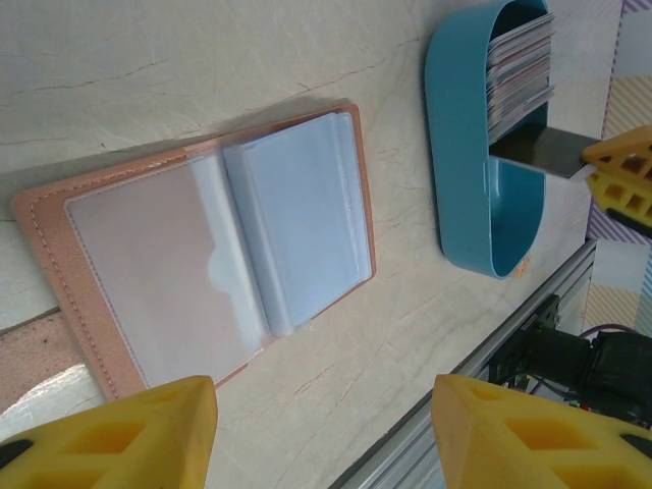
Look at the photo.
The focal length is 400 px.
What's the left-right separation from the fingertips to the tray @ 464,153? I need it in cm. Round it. 9 centimetres right
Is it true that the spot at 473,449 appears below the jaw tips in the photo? yes
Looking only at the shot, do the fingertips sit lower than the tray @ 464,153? yes
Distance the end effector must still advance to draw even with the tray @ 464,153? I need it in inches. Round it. 7 inches
